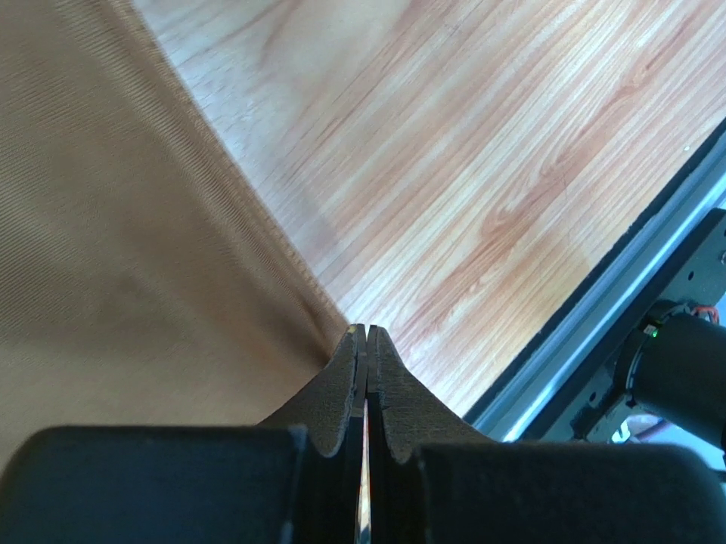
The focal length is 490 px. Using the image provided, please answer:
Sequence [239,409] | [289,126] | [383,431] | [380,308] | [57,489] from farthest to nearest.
[380,308], [239,409], [289,126], [383,431], [57,489]

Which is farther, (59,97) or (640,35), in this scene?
(640,35)

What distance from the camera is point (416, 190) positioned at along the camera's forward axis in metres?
0.176

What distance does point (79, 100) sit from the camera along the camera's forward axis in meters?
0.114

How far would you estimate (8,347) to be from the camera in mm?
123

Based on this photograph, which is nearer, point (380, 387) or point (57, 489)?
point (57, 489)

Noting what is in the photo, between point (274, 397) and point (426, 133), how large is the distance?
4.16 inches

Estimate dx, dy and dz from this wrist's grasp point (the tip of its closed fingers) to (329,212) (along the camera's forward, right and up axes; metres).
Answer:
(0.011, -0.012, 0.040)

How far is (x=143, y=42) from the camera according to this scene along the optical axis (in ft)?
0.386

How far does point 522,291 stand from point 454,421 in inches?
6.41

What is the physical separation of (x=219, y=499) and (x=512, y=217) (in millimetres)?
196

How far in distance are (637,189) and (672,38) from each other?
72mm

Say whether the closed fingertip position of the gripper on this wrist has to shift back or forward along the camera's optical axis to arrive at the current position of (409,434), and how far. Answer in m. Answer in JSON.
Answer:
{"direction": "back", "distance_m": 0.077}

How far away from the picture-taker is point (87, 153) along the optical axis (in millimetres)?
118

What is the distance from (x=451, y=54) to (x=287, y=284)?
0.095m

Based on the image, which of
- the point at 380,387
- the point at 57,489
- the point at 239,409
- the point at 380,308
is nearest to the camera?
the point at 57,489

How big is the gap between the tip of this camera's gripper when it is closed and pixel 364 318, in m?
0.034

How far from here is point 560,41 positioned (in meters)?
0.190

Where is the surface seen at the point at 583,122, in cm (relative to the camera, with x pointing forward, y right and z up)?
(21.3, 9.6, 6.6)

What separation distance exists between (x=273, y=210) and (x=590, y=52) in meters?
0.151

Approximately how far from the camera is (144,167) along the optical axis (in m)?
0.125

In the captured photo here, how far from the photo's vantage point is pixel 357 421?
3.25 inches

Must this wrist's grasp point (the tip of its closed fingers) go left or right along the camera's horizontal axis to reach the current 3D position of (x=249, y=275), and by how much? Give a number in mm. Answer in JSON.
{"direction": "left", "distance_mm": 35}

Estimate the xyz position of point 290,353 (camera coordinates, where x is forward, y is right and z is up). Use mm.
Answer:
(167, -25, -28)

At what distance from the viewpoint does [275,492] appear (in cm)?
3.1

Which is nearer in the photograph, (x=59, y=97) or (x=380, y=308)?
(x=59, y=97)

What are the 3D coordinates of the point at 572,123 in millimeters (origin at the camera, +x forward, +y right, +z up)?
(210, 90, 64)
